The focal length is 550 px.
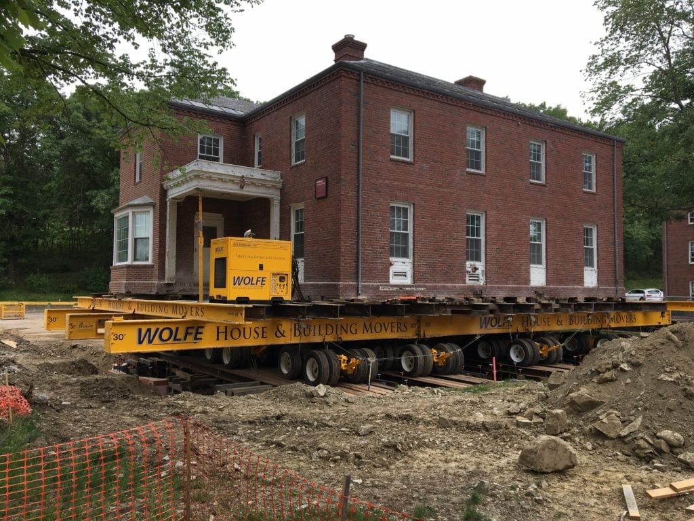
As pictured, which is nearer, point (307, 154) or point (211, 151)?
point (307, 154)

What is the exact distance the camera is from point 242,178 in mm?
16656

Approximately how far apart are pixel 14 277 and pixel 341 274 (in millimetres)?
40053

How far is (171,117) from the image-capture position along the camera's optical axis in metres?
11.8

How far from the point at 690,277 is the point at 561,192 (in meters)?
30.4

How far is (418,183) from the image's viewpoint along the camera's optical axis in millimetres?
16656

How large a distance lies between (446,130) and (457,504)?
14283mm

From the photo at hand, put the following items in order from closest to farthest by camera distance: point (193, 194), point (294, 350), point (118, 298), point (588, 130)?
point (294, 350) → point (118, 298) → point (193, 194) → point (588, 130)

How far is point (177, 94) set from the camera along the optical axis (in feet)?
38.0

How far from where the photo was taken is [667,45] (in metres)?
29.1

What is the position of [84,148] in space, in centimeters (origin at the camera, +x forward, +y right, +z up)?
(4203, -2006, 857)

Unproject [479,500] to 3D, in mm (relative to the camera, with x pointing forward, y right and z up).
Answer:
(4844, 1167, -2109)

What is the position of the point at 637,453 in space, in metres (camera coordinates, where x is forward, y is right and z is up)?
(6.12, 3.23, -2.15)

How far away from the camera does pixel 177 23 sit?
35.9 ft

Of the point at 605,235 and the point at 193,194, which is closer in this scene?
the point at 193,194

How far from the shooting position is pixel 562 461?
562 centimetres

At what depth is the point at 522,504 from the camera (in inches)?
191

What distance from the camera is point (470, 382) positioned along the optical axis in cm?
1266

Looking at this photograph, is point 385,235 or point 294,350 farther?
point 385,235

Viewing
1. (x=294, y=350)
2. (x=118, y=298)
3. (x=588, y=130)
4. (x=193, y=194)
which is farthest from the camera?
(x=588, y=130)

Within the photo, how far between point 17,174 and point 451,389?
48041 mm

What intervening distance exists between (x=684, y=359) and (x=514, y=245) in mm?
11114

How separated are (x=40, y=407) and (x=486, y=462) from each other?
6291mm
